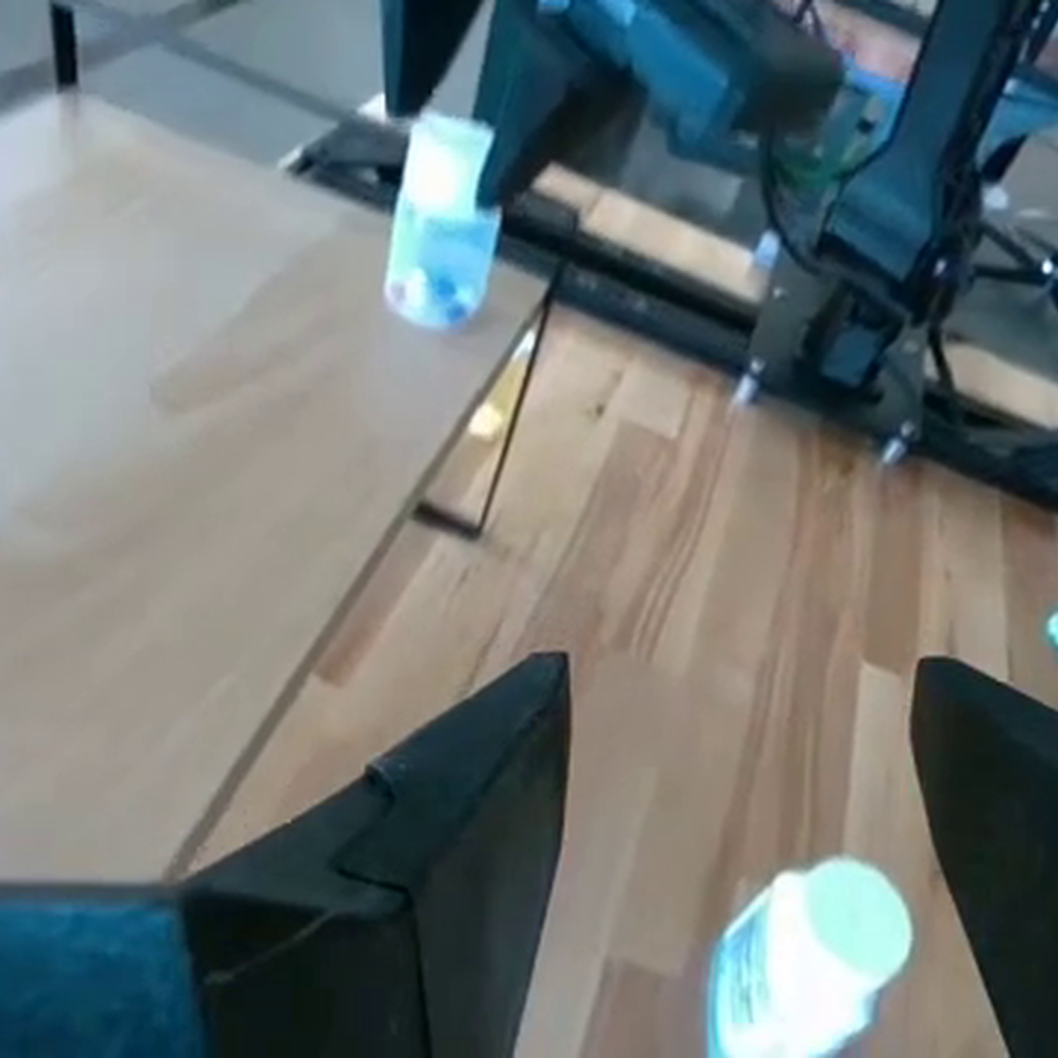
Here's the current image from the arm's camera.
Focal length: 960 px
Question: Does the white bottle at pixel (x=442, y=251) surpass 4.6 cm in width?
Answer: no

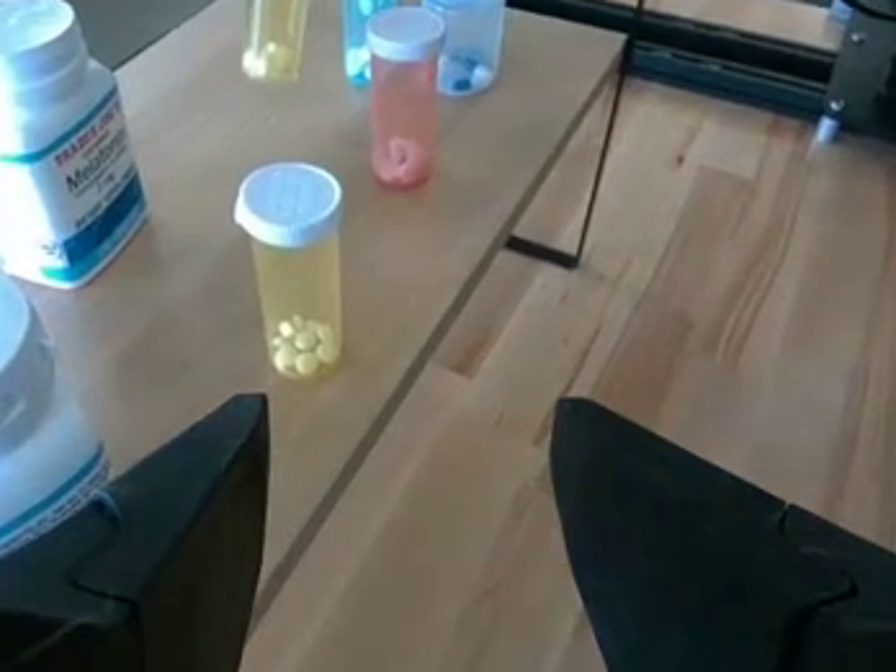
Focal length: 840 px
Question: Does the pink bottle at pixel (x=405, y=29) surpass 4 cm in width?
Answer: no

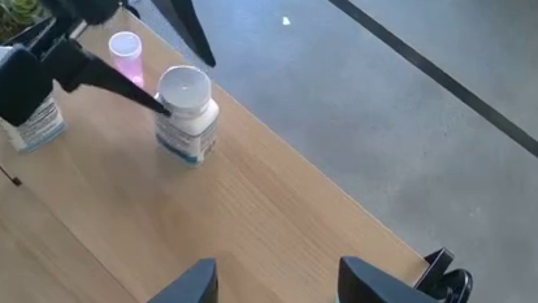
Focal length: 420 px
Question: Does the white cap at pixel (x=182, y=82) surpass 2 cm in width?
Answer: yes

